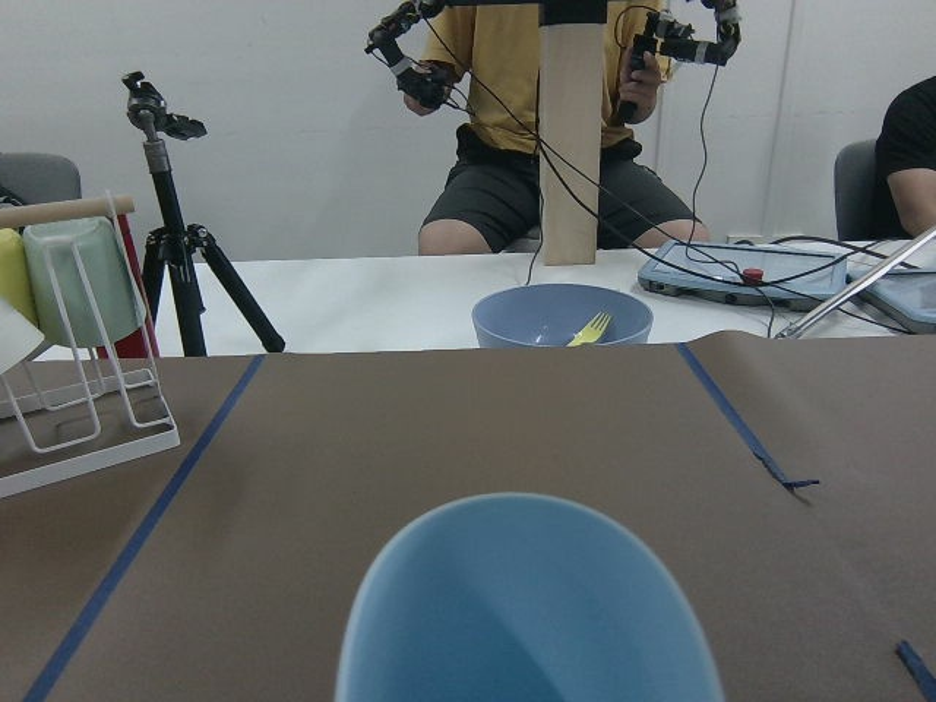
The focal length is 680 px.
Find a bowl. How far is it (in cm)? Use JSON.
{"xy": [531, 315], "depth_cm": 81.3}
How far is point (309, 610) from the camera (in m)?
0.352
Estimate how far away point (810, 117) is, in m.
2.369
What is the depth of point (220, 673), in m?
0.318
